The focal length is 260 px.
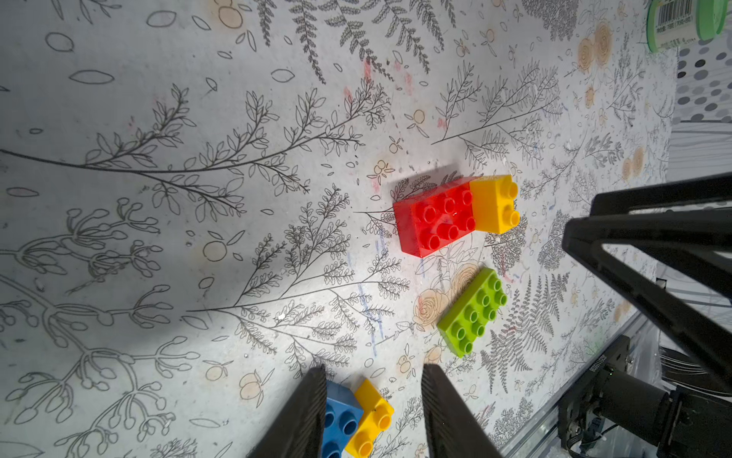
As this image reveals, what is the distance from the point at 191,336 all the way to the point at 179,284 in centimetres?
2.3

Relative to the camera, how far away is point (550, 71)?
229 millimetres

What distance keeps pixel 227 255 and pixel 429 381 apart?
9.8 cm

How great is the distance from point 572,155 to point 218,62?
31.6 cm

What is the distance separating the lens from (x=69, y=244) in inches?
3.65

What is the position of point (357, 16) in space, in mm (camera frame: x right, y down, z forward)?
(-7, -106, 136)

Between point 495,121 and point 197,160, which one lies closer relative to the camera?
point 197,160

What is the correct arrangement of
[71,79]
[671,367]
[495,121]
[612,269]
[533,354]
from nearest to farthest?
[71,79], [612,269], [495,121], [533,354], [671,367]

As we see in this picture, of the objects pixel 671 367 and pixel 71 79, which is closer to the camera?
pixel 71 79

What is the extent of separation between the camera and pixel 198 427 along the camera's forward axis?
0.396 feet

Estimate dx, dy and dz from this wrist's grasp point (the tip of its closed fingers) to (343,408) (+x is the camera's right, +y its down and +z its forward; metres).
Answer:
(-0.015, 0.039, 0.042)

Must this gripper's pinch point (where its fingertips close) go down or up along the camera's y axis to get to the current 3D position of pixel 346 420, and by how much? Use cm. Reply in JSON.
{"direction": "down", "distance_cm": 4.3}

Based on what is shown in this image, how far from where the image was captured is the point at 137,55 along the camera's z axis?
3.77 inches

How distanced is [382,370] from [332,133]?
14.3 cm

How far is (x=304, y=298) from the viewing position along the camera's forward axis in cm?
14.0

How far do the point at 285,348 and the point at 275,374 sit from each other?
0.53 inches

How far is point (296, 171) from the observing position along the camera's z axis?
13.0cm

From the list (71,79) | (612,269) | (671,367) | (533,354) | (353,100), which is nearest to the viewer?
(71,79)

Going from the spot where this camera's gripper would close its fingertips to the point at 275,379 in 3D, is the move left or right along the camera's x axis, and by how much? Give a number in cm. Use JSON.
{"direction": "left", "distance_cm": 5.1}

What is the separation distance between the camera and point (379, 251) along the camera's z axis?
16.0 centimetres

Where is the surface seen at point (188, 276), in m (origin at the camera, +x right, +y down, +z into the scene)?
(-0.079, 0.019, 0.112)

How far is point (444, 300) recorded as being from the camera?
0.196m

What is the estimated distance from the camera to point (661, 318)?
0.099 metres

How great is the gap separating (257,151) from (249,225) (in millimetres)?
32

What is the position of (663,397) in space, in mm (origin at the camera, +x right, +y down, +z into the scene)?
(358, 191, 314)

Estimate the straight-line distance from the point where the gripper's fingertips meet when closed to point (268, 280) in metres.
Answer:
0.067

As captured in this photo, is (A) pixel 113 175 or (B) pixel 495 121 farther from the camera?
(B) pixel 495 121
